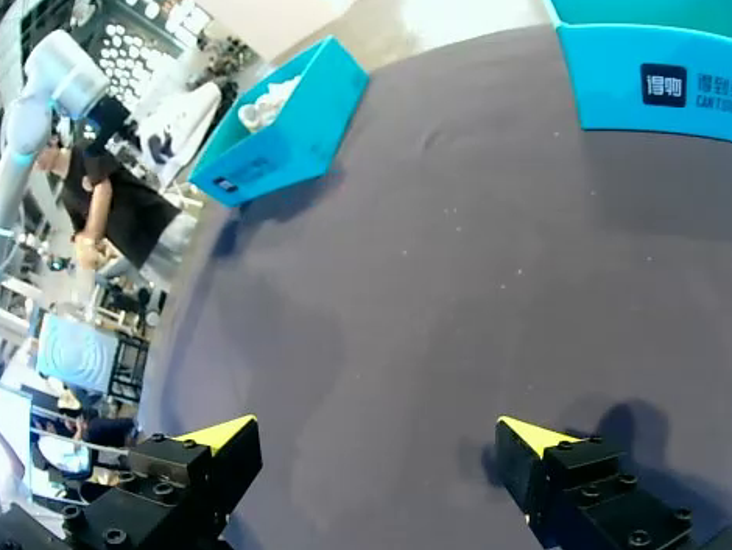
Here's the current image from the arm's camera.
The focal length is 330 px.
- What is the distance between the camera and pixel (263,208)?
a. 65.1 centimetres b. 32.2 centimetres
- a. 65.1 centimetres
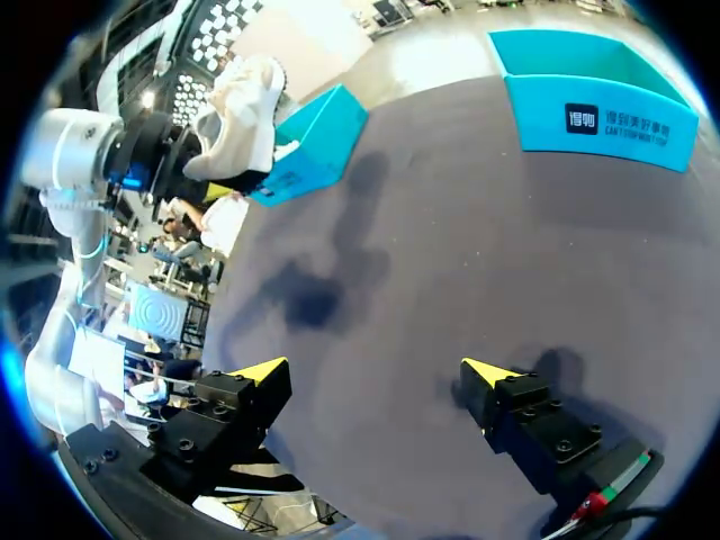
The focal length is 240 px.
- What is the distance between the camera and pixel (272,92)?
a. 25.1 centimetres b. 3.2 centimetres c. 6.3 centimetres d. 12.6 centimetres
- a. 25.1 centimetres
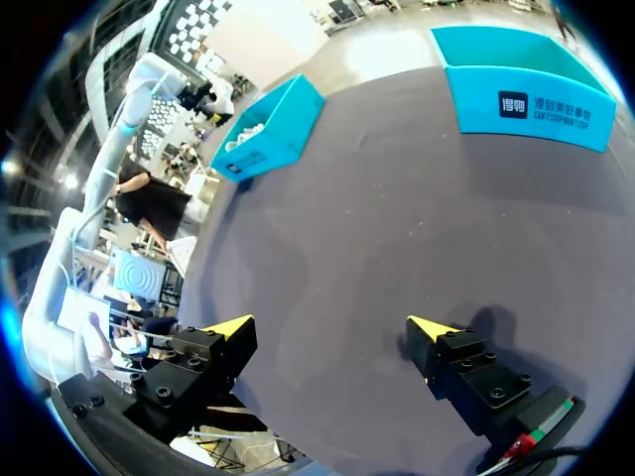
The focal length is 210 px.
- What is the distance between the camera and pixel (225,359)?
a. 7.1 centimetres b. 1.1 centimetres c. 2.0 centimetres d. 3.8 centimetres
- a. 7.1 centimetres
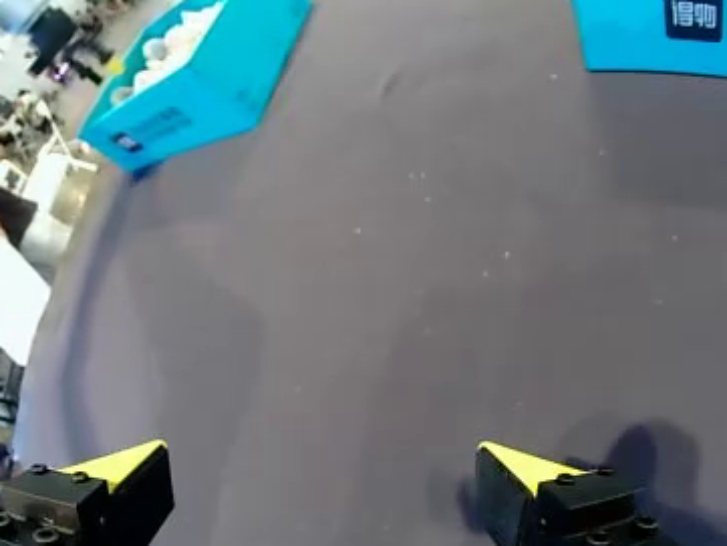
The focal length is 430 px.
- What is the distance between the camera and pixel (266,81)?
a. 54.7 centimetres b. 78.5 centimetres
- a. 54.7 centimetres
